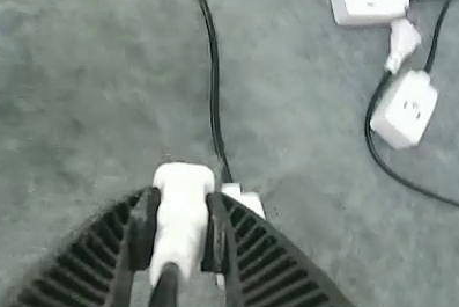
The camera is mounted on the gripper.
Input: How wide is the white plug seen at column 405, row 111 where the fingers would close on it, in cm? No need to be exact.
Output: Somewhere near 3 centimeters.
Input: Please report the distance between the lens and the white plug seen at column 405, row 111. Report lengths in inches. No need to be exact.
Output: Its depth is about 14 inches.
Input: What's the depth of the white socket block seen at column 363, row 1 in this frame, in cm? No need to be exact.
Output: 37 centimeters, roughly.
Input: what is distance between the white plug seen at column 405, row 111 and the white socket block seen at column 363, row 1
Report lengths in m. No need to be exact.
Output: 0.08 meters
